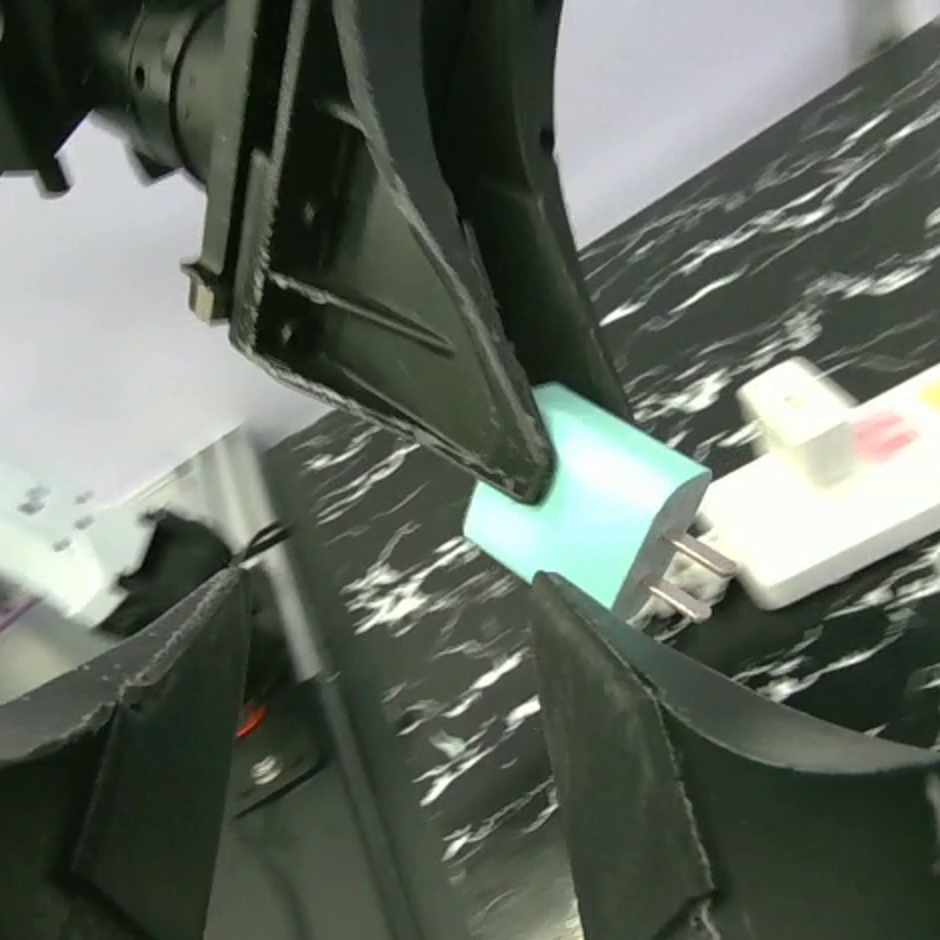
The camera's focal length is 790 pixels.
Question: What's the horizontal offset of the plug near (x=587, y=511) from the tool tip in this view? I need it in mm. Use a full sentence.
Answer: To line the gripper up with the plug near (x=587, y=511), it needs to move 42 millimeters right.

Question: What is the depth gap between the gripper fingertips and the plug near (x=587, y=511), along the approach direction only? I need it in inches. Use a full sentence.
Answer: The axial distance from the jaws to the plug near (x=587, y=511) is 0.9 inches.

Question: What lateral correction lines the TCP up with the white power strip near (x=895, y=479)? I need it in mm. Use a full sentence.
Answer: The lateral shift required before the jaws line up with the white power strip near (x=895, y=479) is 264 millimeters right.

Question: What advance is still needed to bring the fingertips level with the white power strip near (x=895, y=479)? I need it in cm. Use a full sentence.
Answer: To be level with the white power strip near (x=895, y=479), the gripper must still advance 18.4 centimeters.

